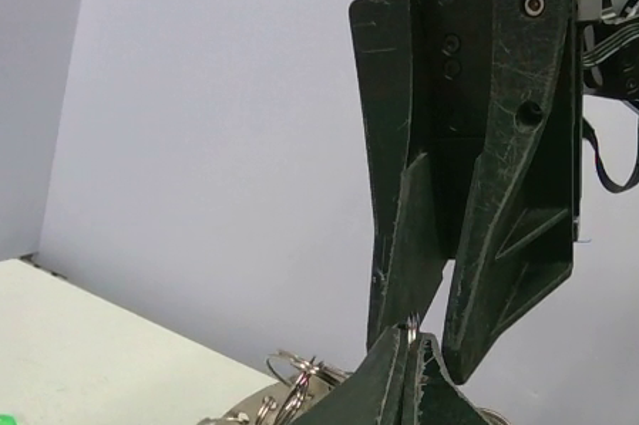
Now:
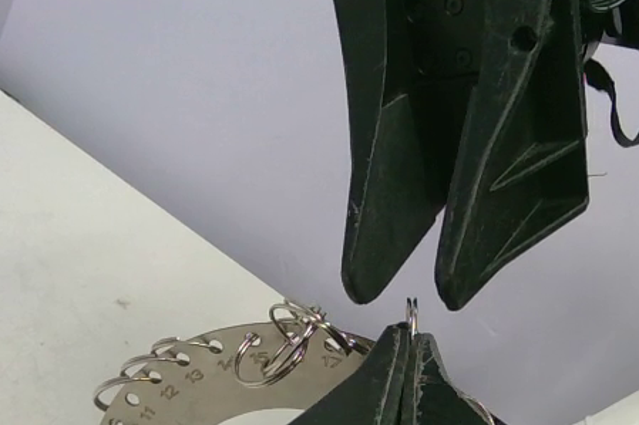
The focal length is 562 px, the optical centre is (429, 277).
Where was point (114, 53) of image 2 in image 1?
[137, 217]
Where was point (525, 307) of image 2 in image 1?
[560, 363]
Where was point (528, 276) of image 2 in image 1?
[555, 333]
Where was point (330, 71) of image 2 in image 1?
[327, 189]
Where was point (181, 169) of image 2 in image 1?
[214, 305]
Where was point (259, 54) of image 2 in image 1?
[261, 189]
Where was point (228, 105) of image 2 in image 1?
[243, 239]
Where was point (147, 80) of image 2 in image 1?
[169, 233]
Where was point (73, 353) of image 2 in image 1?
out of view
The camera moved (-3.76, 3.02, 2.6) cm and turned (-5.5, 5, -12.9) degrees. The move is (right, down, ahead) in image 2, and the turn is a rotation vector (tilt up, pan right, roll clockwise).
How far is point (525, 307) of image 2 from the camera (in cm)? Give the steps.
Same point in image 1: (560, 363)
Lens distortion: small
Without the rotation = (560, 363) rotated by (5.5, -5, 12.9) degrees = (493, 329)
Shift in x = 493 - 525 = -32 px
Pixels from centre = 493 - 429 = 64 px
Depth = (focal length · move right - pixels from centre · move ahead) / shift = (562 · (-3.76) - 64 · 2.6) / (-32) = (-2113.12 - 166.4) / (-32) = -2279.52 / (-32) = 71.2 cm
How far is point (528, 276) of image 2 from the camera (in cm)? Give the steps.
Same point in image 1: (555, 333)
Lens distortion: small
Without the rotation = (555, 333) rotated by (5.5, -5, 12.9) degrees = (495, 300)
Shift in x = 495 - 528 = -33 px
Pixels from centre = 495 - 429 = 66 px
Depth = (focal length · move right - pixels from centre · move ahead) / shift = (562 · (-3.76) - 66 · 2.6) / (-33) = (-2113.12 - 171.6) / (-33) = -2284.72 / (-33) = 69.2 cm
